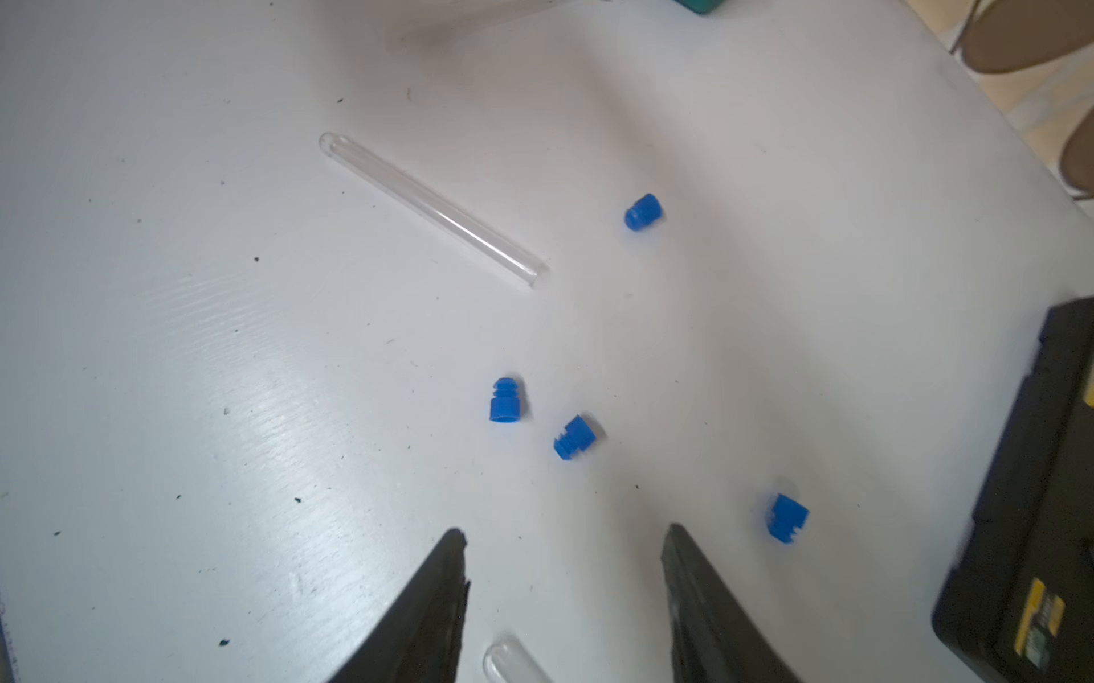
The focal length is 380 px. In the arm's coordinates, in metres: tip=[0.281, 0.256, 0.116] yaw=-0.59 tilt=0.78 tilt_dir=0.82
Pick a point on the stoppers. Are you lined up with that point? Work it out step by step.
Stoppers: pixel (506, 403)
Where the gripper would land, going straight down: (522, 503)
Offset right in the picture ≈ -0.011 m
Offset up in the picture ≈ 0.048 m
Picture right, in the arm's axes = (cos(yaw), sin(yaw)) = (cos(-0.59), sin(-0.59)) = (0.831, -0.556)
Picture up, in the arm's axes = (-sin(yaw), cos(yaw)) = (0.556, 0.831)
Move = offset right * picture right + offset up * picture up = -0.011 * (0.831, -0.556) + 0.048 * (0.556, 0.831) = (0.018, 0.046) m
Target = tip + move = (0.281, 0.256) + (0.018, 0.046) = (0.299, 0.302) m
Distance to move = sqrt(0.018^2 + 0.046^2) = 0.049 m
Lined up (within 0.02 m)? 0.049 >= 0.02, so no
